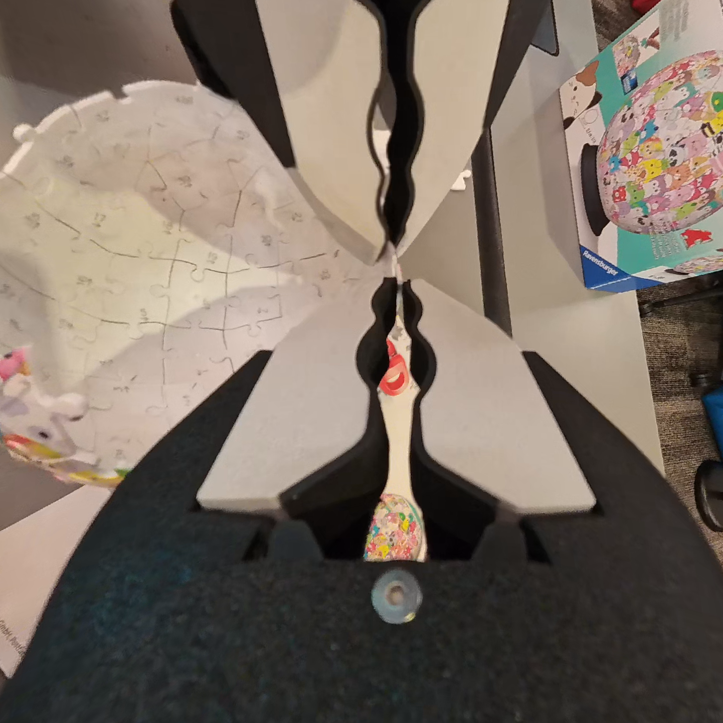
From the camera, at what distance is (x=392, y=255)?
0.141 meters

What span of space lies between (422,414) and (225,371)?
0.421ft

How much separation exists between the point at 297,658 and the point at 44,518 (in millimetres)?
175

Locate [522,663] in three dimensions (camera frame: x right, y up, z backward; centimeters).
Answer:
(1.8, -3.2, -4.7)

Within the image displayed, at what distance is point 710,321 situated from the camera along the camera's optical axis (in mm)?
1548

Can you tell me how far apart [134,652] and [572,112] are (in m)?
0.421

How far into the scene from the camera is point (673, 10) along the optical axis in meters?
0.232

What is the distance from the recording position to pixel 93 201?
14.3 centimetres

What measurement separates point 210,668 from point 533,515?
0.149 feet

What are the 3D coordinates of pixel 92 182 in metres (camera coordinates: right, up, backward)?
(-0.089, 0.062, -0.139)

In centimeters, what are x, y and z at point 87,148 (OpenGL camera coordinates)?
(-8.5, 6.9, -13.0)

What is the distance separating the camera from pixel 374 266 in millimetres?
153

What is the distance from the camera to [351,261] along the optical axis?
0.547 feet

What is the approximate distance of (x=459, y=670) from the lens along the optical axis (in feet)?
0.153

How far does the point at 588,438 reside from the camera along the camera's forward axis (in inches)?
2.84

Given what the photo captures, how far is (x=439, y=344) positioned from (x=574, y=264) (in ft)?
0.918

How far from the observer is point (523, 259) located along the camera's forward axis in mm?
290
